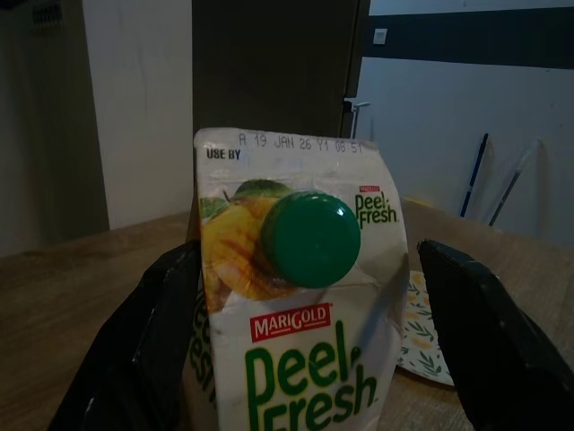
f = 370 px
Can you tell if the carton at column 296, row 359 is more than 20 cm away from the camera? True or false? False
What is the distance between the camera and the spot at column 181, row 269? ~9.0 cm
Checking: how far is the spot at column 167, row 131 from my camera right now? ~53.9 cm
Pick the farther one: the spot at column 327, row 288 or the spot at column 132, row 83. The spot at column 132, row 83
How far is the spot at column 289, row 332 from where the picture was taken? ~10.3 cm
Where along the depth axis is the spot at column 260, row 234, counting from the camera? ~10.2 cm
How far is the spot at column 289, row 332 to the carton at column 296, row 359? ~0.8 cm
